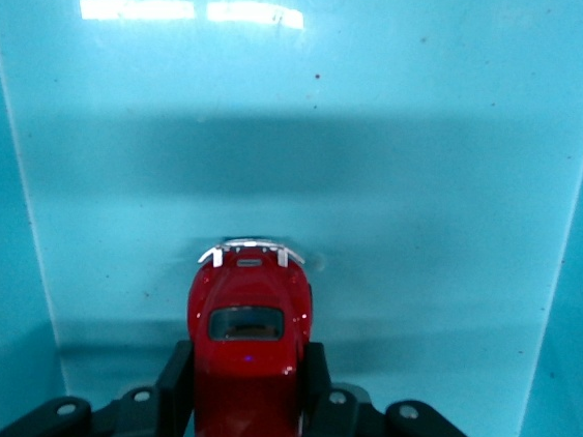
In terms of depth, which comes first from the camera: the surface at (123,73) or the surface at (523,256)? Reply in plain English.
It looks like the surface at (123,73) is nearer.
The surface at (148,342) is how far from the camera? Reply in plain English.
0.168 m or so.
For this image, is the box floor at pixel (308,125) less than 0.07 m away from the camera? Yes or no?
No
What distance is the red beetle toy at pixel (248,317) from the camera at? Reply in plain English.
The depth is 0.131 m.
